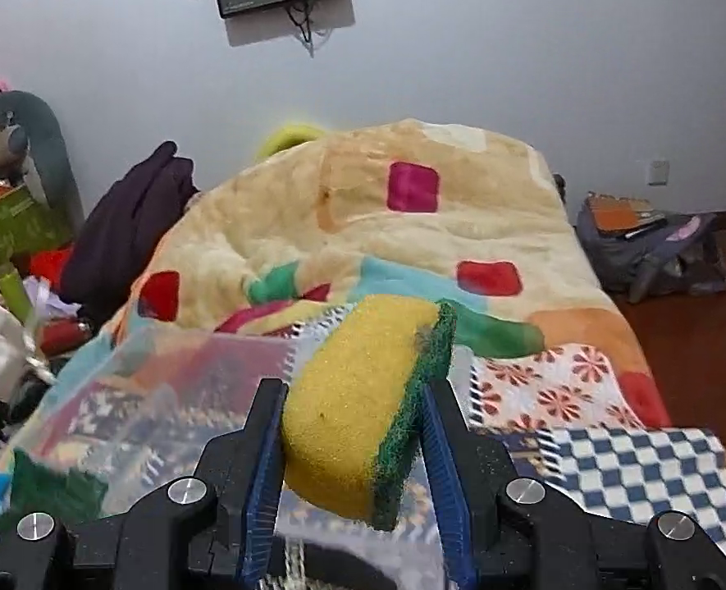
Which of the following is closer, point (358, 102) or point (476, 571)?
point (476, 571)

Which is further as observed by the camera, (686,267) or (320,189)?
(686,267)

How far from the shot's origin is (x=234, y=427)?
37.3cm

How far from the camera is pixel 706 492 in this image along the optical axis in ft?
0.843

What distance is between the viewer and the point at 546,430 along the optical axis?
33.6cm

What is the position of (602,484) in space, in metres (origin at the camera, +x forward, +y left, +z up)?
(0.285, -0.154, -0.123)

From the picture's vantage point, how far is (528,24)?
4.484 ft

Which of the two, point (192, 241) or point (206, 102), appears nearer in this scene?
point (192, 241)

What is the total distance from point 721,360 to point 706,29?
44.34 inches

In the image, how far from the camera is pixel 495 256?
706mm

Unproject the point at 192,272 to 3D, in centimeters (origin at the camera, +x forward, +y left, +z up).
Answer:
(79.2, 27.6, 3.6)

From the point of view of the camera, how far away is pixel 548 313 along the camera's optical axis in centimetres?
55.0

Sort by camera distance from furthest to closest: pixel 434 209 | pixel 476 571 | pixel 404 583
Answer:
pixel 434 209 → pixel 404 583 → pixel 476 571

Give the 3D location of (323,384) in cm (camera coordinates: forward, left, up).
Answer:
(11.5, 0.9, -2.0)

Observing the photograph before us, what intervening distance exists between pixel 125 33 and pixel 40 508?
1.714 metres

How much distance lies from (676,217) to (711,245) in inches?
6.31

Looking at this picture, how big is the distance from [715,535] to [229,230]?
82.5 centimetres

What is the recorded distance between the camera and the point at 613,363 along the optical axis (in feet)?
1.527

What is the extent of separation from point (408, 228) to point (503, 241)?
0.475 feet

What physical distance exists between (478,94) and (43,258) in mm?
1383

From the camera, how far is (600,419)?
0.387m

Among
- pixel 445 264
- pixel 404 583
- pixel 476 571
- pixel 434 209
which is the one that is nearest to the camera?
pixel 476 571

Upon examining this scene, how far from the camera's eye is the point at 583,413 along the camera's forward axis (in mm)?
390
